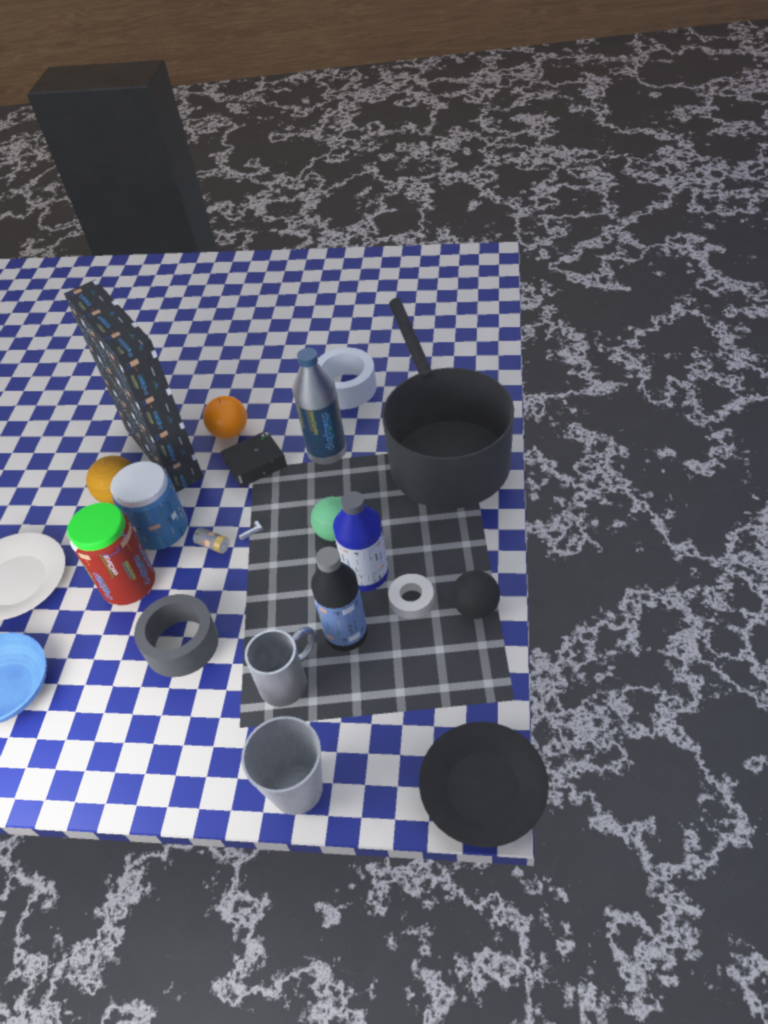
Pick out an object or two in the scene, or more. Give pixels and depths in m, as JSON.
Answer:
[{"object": "plate", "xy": [483, 784], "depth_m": 1.012}]

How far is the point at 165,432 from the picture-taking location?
1.29 m

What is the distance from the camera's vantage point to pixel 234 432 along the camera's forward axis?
1415 mm

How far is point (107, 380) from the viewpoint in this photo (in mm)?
1358

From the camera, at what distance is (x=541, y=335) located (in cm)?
251.0

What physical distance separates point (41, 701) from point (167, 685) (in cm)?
17.4

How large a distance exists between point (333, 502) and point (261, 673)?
30.2 centimetres

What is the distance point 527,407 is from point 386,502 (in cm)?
110.9

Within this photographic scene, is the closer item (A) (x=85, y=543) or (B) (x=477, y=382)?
(A) (x=85, y=543)

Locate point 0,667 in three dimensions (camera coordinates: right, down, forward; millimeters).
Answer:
(-541, 219, 1185)

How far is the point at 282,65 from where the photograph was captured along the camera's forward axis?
12.649ft

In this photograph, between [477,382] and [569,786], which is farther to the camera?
[569,786]

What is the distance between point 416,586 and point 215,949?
822mm

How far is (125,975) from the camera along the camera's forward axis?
1492mm

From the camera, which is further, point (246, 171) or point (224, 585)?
point (246, 171)

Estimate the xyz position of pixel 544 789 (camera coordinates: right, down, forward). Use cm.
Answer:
(18.8, 32.5, 98.5)

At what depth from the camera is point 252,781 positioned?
3.071 feet

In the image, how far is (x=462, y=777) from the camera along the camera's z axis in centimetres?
102.0
